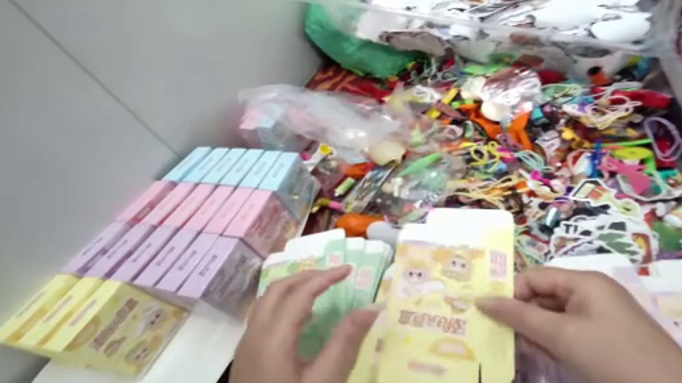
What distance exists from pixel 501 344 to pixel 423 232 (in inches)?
3.90

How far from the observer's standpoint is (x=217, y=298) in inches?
15.83

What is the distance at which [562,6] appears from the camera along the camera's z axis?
16.54 inches

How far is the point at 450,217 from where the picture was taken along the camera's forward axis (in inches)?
12.22

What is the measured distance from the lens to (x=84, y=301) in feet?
1.327

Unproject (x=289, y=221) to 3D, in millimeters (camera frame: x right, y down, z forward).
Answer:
(-54, 39, 488)

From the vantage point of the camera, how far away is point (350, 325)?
285 mm

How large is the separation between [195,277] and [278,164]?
0.159 m

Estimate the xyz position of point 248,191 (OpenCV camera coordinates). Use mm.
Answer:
(-92, -4, 453)

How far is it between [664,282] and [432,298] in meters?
0.198

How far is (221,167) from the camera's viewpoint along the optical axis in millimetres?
485

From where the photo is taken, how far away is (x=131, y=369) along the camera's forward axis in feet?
1.411

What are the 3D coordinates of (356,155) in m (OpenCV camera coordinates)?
(0.020, -0.062, 0.528)

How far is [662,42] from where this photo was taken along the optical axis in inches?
14.60

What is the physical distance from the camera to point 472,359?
28.1cm

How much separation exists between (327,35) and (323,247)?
1.517ft
